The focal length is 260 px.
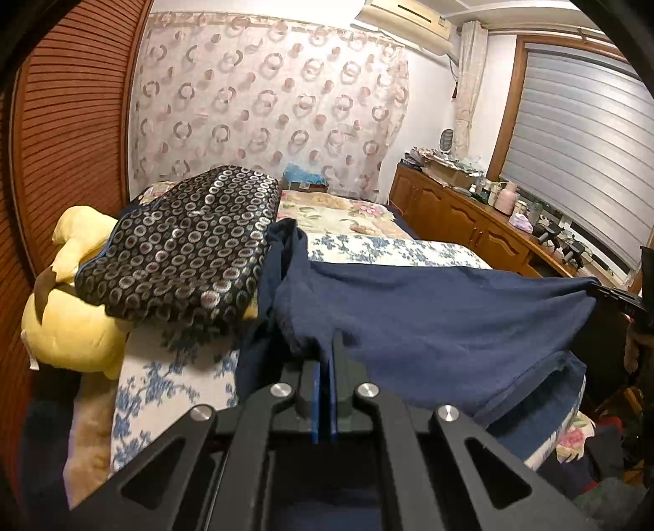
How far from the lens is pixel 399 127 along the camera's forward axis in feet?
6.922

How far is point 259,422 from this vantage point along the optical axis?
6.1 centimetres

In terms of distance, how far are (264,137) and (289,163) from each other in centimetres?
31.8

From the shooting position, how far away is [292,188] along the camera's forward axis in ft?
6.507

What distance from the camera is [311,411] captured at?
0.072m

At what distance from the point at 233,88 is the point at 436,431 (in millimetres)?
2258

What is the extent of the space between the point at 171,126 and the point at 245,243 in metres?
2.091

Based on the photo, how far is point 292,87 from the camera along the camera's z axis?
68.01 inches

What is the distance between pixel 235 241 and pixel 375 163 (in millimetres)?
2241

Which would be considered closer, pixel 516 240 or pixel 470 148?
pixel 516 240

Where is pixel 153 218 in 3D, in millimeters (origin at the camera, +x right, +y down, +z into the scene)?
(-228, -64, 280)

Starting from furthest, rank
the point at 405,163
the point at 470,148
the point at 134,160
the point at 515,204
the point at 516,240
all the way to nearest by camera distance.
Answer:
the point at 405,163 → the point at 470,148 → the point at 134,160 → the point at 515,204 → the point at 516,240

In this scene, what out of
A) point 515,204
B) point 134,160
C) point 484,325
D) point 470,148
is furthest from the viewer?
point 470,148

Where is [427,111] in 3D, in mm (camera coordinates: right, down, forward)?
(997, -1532, 2096)

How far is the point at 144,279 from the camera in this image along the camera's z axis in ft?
0.695

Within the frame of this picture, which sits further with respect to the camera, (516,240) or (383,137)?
(383,137)

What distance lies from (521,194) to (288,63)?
6.936 ft

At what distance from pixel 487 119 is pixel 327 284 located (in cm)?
236.6

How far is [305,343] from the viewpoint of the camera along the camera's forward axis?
102 millimetres

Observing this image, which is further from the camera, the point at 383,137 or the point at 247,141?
the point at 383,137

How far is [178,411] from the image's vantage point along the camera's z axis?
0.168 metres

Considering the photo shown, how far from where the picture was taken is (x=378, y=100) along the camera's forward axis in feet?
6.311

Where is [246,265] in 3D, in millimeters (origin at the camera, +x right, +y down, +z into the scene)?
(-81, 0, 253)
